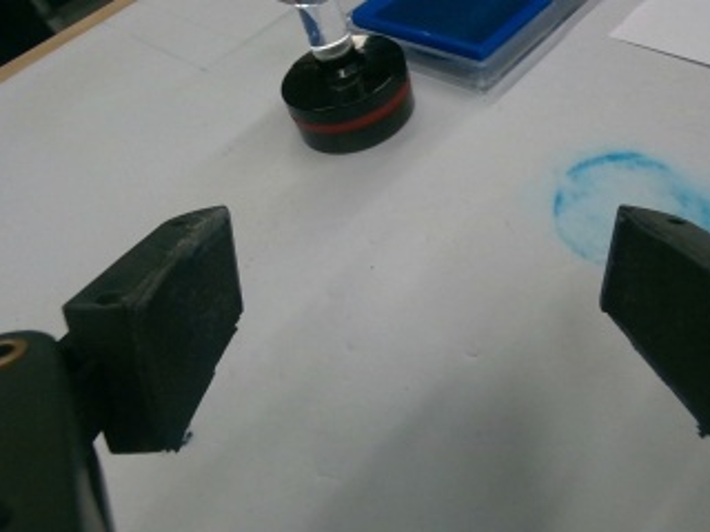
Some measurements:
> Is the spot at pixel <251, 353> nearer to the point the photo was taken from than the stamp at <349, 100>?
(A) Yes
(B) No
(A)
